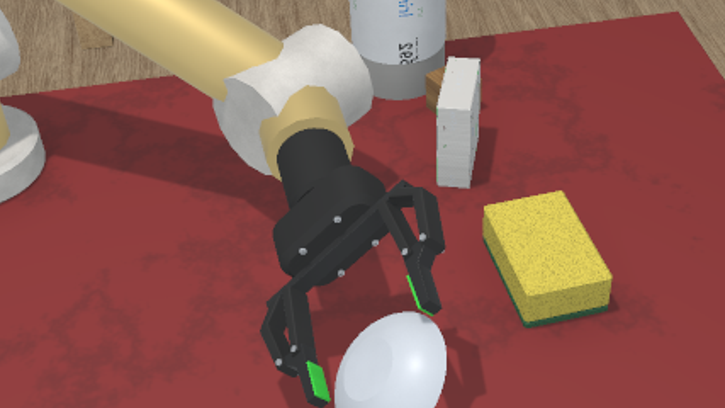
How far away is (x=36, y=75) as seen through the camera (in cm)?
249.1

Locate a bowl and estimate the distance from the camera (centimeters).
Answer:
(389, 381), 65.4 centimeters

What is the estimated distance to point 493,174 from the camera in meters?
0.964

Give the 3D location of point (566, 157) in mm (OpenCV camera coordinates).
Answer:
(177, -41, 976)

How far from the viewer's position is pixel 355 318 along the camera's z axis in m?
0.846

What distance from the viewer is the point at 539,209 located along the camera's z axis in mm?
872

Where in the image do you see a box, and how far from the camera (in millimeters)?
(457, 123), 907 millimeters

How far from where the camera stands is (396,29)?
3.277 feet

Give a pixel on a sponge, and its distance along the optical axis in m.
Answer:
[545, 259], 0.831 m

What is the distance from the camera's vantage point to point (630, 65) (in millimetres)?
1074

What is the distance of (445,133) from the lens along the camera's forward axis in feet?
3.005

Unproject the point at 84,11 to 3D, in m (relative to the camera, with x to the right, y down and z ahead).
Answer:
(-0.212, -0.147, 0.849)

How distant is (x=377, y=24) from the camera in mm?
1000
